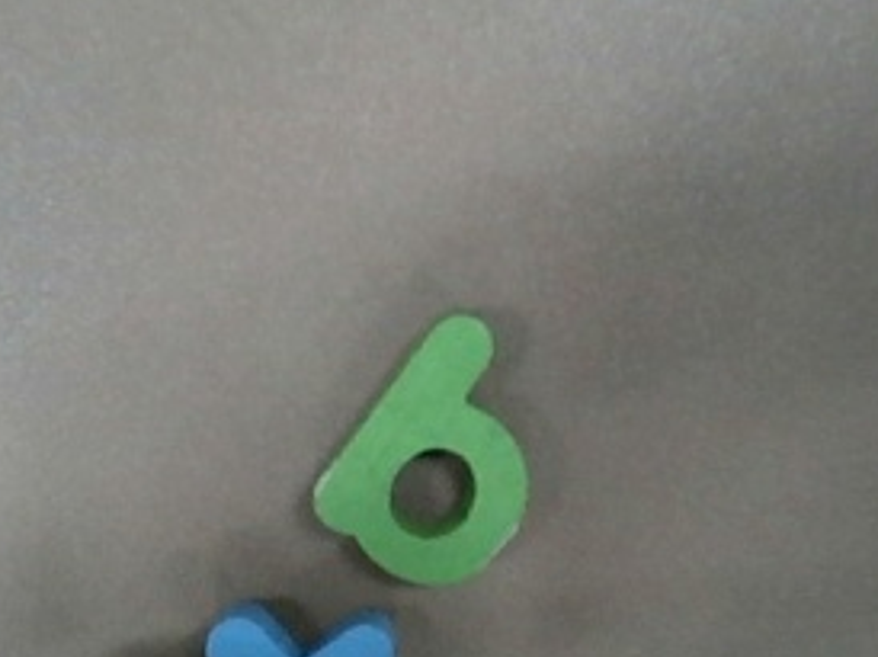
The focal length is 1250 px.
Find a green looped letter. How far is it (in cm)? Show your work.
Position in the image: (427, 415)
Edges: (378, 404), (522, 512)
Apparent size = √((522 − 378)² + (512 − 404)²) = 180 px
True size ≈ 2.3 cm
Depth = focal length × true size ÷ apparent size = 1250 × 2.3 ÷ 180 = 16.0 cm
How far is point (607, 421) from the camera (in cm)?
16.4
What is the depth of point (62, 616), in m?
0.17
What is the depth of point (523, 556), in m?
0.17
